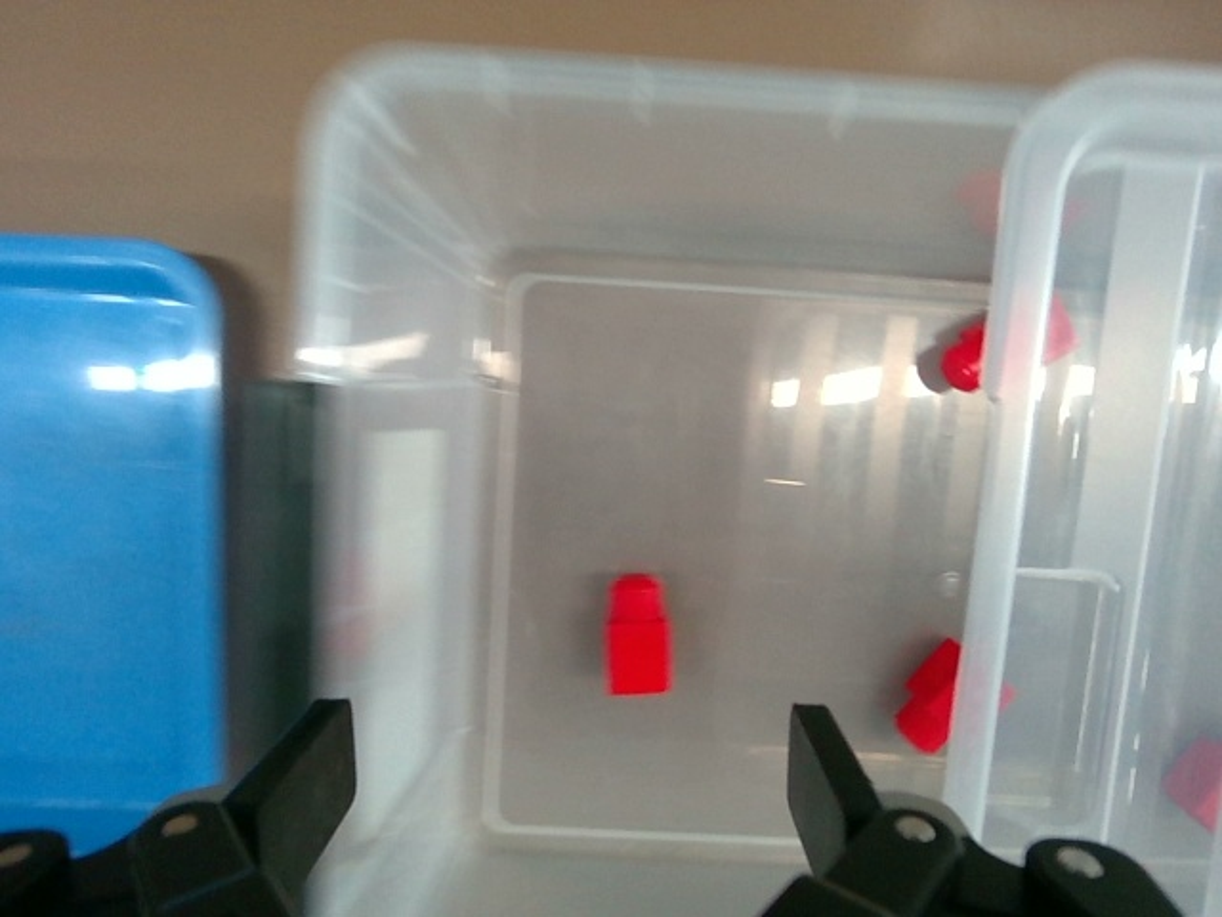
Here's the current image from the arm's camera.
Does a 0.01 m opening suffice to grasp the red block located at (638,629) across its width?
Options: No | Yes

No

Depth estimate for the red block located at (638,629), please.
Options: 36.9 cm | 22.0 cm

36.9 cm

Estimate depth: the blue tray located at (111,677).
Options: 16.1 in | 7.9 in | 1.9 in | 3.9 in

16.1 in

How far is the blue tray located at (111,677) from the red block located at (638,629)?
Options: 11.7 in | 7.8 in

11.7 in

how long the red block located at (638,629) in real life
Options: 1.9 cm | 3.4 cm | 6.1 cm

6.1 cm

